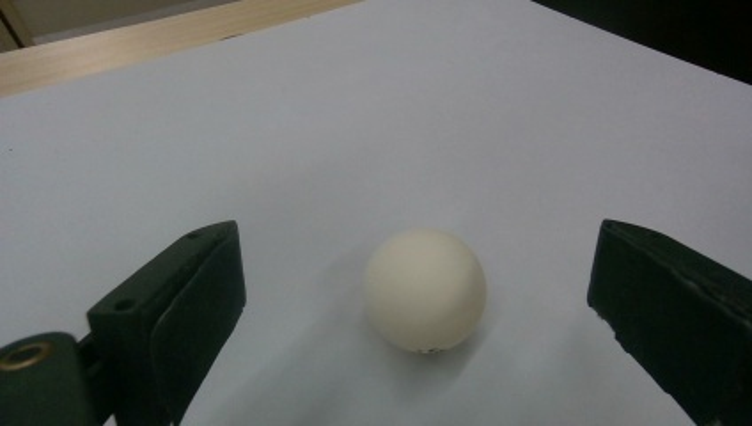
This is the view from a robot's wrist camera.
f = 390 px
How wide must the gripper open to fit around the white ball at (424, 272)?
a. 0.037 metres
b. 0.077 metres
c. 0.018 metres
a.
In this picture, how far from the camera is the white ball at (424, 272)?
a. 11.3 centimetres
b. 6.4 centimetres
a.
